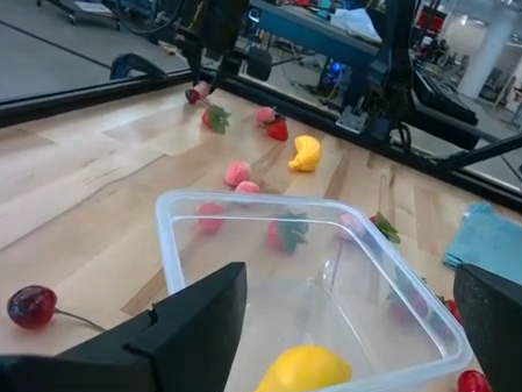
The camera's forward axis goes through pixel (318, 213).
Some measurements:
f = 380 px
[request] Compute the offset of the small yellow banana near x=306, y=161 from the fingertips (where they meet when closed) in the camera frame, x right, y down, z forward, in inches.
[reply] (-1.1, -3.7, 16.9)
